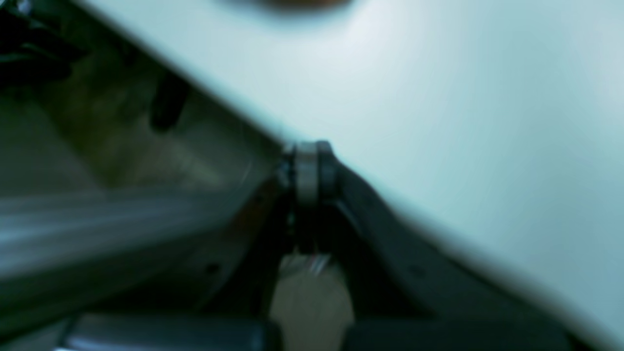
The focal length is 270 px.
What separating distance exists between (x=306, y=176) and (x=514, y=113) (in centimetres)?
9.4

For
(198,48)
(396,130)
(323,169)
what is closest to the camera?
(323,169)

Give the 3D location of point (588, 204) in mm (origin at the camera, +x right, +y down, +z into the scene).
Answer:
(108, 11, 103)

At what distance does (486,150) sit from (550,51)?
0.04 m

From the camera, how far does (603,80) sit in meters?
0.10

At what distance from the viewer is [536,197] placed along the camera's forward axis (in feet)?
0.36

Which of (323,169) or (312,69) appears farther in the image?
(312,69)

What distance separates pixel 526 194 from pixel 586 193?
0.063ft

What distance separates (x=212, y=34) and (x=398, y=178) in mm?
153

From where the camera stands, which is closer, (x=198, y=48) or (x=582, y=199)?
(x=582, y=199)

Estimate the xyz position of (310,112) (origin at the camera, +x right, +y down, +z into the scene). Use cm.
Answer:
(-0.1, -3.6, 15.1)

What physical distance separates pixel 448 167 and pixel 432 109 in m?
0.03

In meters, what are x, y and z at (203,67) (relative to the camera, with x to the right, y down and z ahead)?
(-0.075, -0.075, 0.184)

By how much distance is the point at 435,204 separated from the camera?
0.13 meters

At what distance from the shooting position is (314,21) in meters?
0.15

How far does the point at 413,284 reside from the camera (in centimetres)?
5.3

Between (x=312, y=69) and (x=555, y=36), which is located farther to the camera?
(x=312, y=69)

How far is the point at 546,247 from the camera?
0.358 ft

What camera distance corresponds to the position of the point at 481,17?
0.12 m

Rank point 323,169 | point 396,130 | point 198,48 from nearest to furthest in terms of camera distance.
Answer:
point 323,169 → point 396,130 → point 198,48

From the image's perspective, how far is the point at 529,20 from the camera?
10.8 cm

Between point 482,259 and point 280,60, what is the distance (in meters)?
0.15

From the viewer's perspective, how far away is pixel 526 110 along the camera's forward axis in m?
0.11
